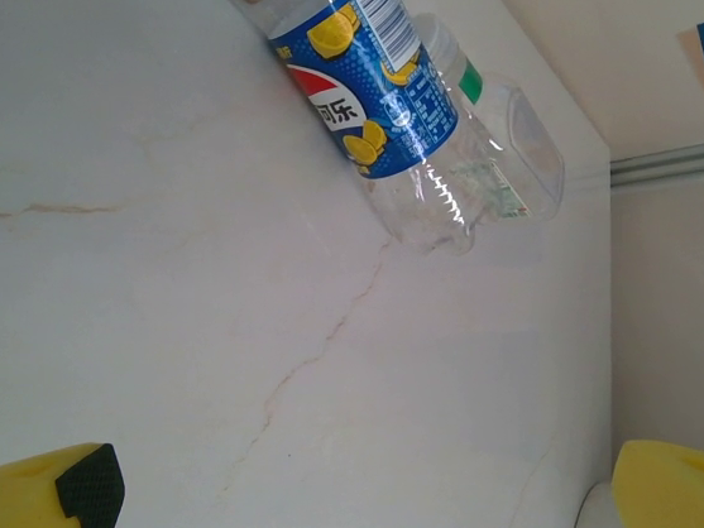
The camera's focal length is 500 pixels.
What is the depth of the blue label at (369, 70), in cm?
21.2
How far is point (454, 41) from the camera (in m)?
0.264
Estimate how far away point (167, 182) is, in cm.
19.0
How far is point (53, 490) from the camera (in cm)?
7.6
